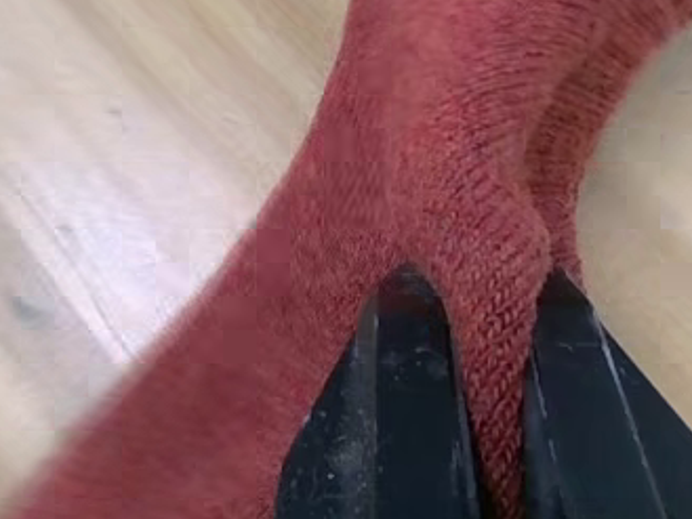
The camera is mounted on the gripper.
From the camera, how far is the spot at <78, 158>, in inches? About 6.1 in
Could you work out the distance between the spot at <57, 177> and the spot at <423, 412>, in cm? About 10.9 cm
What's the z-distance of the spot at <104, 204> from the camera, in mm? About 152 mm
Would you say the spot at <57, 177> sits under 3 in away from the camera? No
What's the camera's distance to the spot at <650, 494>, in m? About 0.062 m
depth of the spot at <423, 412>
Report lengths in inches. About 2.7 in
